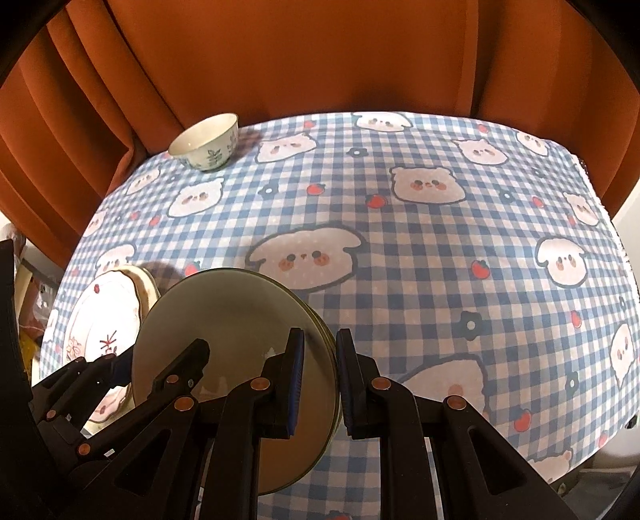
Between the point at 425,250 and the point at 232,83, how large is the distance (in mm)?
437

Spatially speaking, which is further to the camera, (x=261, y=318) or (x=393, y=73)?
(x=393, y=73)

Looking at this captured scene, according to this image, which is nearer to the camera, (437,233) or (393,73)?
(437,233)

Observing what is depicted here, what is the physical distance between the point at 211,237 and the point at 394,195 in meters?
0.23

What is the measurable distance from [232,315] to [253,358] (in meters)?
0.03

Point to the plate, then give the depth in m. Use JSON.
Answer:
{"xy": [232, 316], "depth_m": 0.133}

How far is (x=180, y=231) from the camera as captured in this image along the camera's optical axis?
0.992 feet

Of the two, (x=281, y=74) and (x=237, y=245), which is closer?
(x=237, y=245)

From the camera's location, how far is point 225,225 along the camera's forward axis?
0.29m

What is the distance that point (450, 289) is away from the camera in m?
0.21

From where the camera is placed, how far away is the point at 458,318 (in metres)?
0.20

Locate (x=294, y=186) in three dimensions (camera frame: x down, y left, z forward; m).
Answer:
(-0.116, 0.032, 0.309)

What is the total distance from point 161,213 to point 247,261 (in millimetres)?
211

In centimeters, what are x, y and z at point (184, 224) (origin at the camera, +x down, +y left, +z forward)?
(-7.1, 19.0, 30.8)

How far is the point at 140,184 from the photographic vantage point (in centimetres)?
40.7

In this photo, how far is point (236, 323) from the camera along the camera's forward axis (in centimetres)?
13.4

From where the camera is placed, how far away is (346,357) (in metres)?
0.09

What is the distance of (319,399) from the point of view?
10.5 cm
